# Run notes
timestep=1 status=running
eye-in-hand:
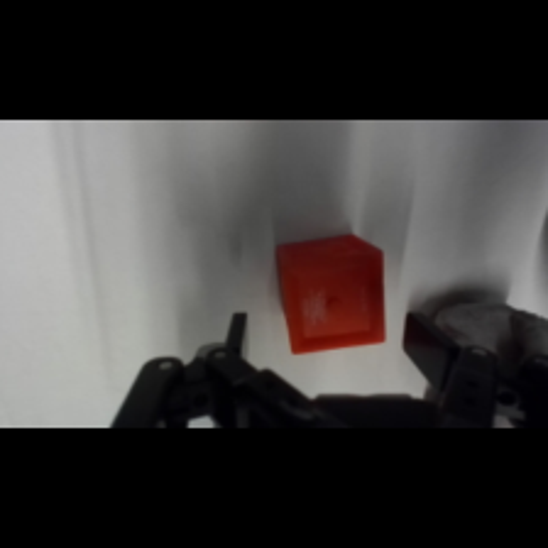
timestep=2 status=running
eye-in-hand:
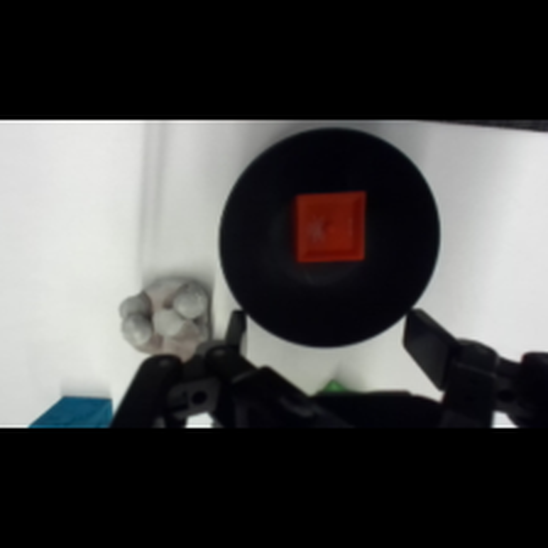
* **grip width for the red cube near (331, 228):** 2.3 inches
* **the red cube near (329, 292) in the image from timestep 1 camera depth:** 6.3 inches
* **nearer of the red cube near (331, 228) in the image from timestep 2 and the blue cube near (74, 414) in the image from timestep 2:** the red cube
